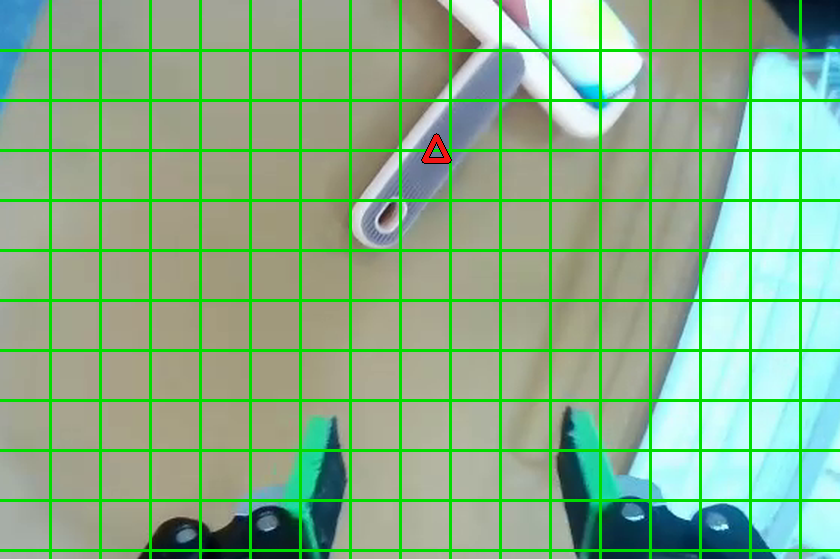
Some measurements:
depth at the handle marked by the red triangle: 0.248 metres
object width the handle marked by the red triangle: 0.027 metres
